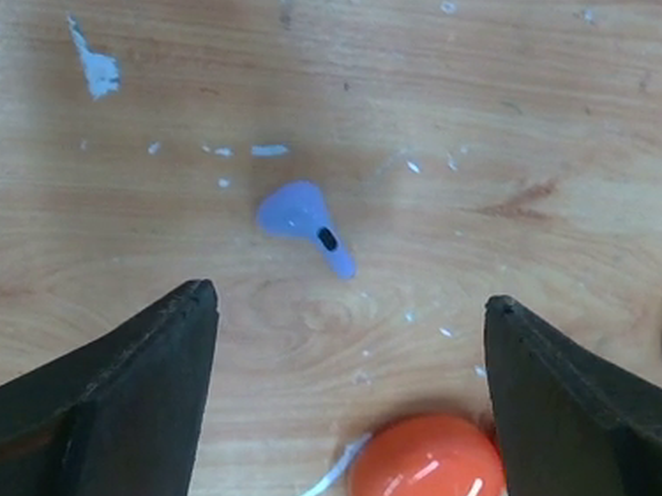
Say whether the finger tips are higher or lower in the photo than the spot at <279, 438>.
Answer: In the photo, the finger tips appear higher than the spot at <279, 438>.
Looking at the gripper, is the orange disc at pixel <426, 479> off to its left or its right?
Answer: Right!
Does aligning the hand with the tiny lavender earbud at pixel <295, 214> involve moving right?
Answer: No
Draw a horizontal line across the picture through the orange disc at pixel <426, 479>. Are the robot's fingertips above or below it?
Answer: The robot's fingertips appear above the orange disc at pixel <426, 479> in the picture.
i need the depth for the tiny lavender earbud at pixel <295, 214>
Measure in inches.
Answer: Somewhere near 6.7 in.
